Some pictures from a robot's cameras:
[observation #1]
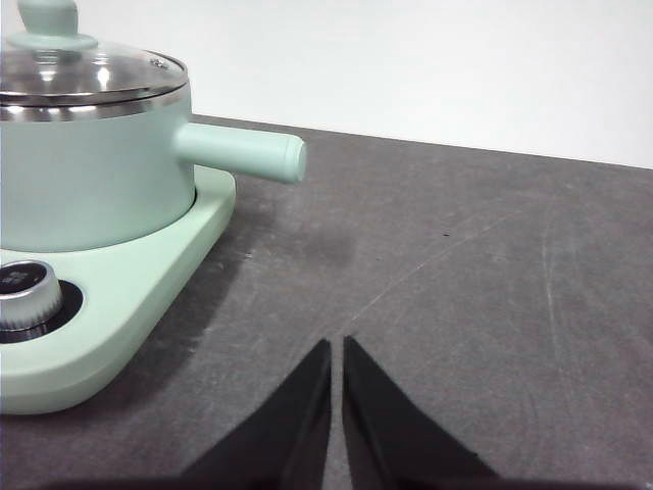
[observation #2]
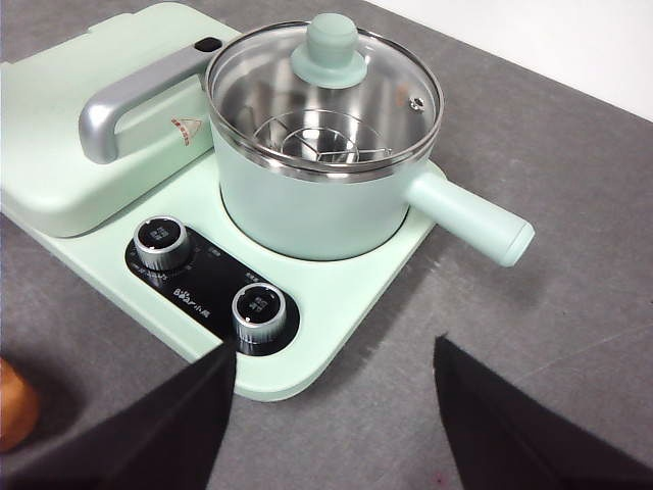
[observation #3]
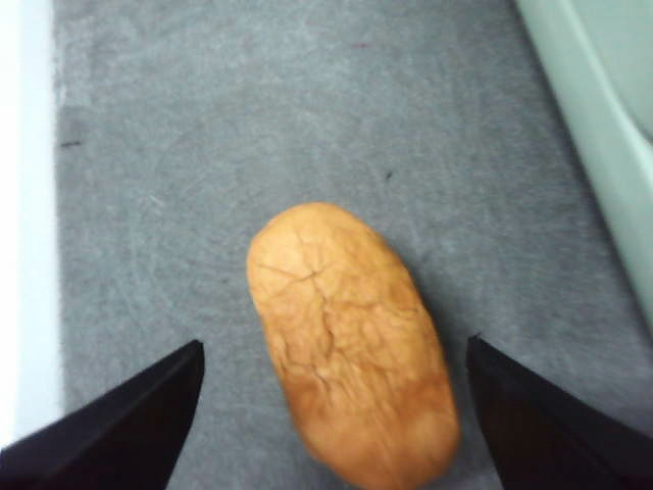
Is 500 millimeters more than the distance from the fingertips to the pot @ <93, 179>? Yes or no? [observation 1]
Yes.
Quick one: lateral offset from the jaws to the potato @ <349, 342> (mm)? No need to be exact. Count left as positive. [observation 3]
-3
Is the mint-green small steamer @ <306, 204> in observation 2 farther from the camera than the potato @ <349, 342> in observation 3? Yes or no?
Yes.
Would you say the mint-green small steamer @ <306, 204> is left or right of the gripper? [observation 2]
left
